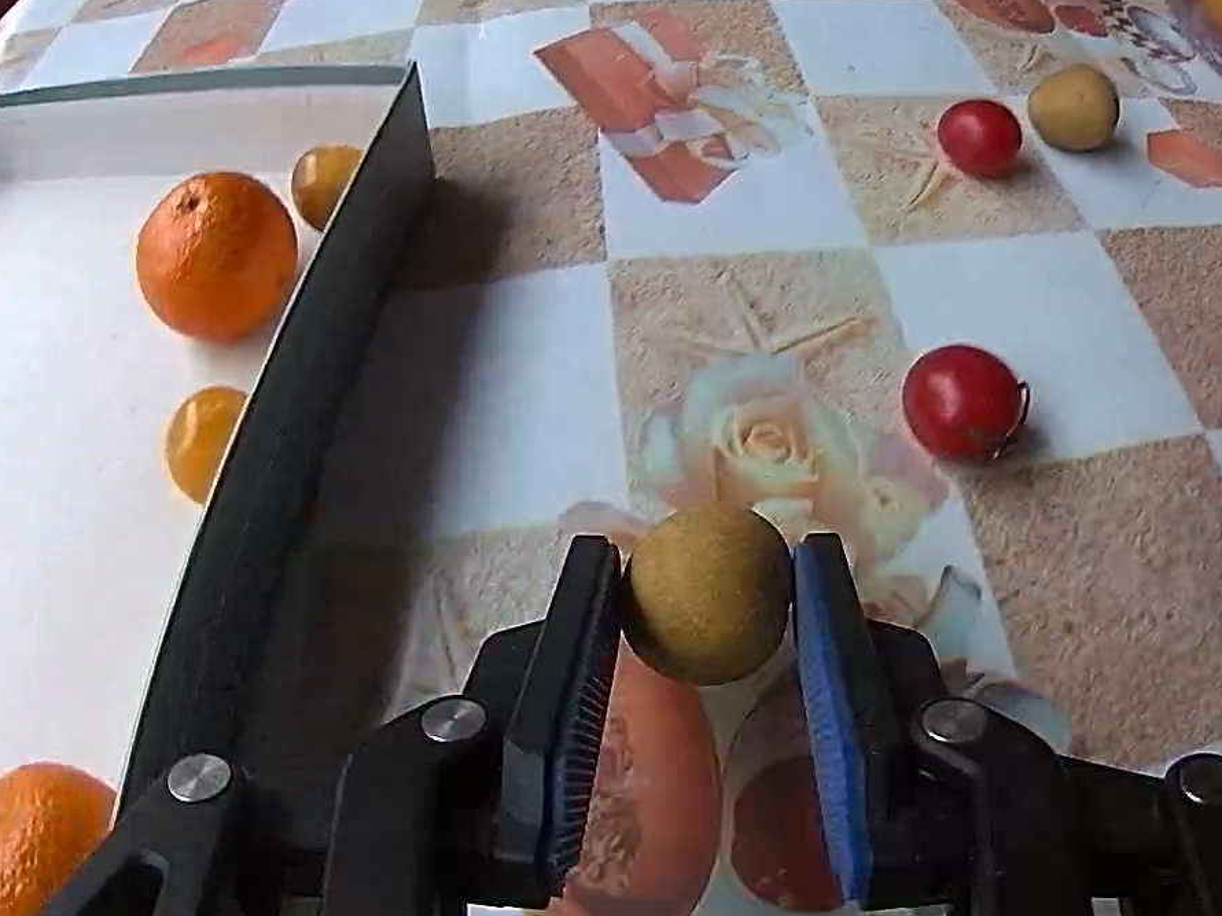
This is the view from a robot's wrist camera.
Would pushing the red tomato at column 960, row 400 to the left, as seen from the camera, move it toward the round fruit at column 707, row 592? yes
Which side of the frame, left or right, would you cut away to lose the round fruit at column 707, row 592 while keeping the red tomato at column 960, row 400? left
